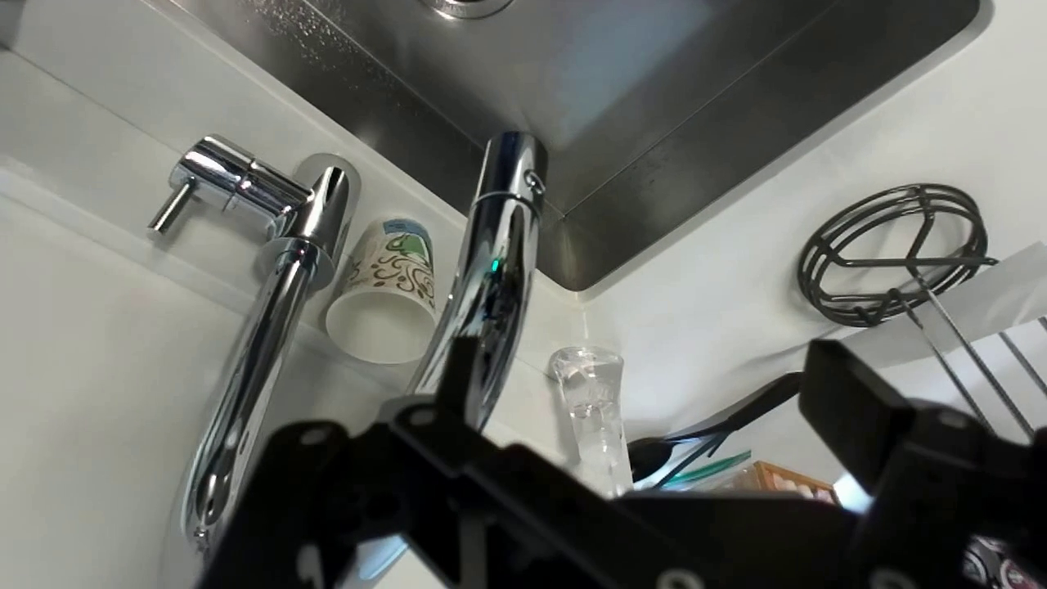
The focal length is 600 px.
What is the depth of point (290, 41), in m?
0.569
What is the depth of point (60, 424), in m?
0.358
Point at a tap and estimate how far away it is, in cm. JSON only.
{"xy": [485, 309], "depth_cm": 20.5}
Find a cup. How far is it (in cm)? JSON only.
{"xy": [379, 321], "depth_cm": 48.5}
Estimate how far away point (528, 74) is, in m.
0.658
